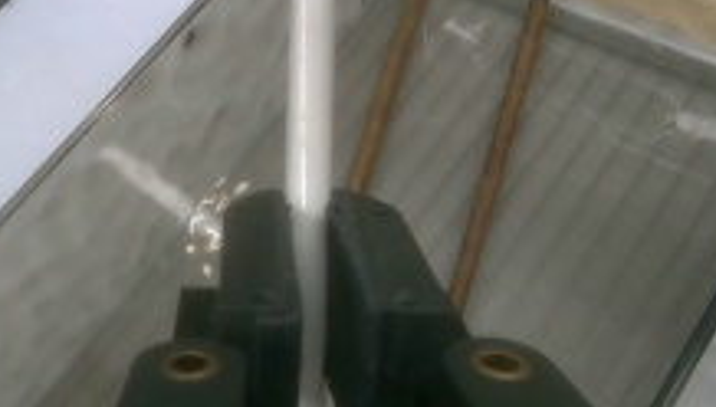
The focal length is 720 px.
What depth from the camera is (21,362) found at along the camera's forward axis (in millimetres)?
215

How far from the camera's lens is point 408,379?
0.075 meters

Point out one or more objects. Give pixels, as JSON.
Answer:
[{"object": "white chopstick", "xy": [310, 4]}]

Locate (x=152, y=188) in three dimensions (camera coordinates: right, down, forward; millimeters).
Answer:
(-69, -5, 232)

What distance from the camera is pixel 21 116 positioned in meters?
0.291

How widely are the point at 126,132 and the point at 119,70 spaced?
0.104 meters

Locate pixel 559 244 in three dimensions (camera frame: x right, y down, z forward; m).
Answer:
(0.064, 0.013, 0.243)

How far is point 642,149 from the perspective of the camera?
256 mm

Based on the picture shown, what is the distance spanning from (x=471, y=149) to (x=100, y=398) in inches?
6.09

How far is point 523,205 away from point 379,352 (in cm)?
18.4

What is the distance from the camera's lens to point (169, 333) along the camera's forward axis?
0.779 feet

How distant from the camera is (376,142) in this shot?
0.262m

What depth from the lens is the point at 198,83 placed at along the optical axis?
22.6 centimetres

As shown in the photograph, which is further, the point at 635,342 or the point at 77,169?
the point at 635,342

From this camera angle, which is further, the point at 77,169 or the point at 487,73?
the point at 487,73

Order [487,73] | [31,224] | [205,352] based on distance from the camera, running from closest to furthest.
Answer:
[205,352]
[31,224]
[487,73]

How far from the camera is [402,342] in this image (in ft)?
0.245

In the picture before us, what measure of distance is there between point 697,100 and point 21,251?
227 mm
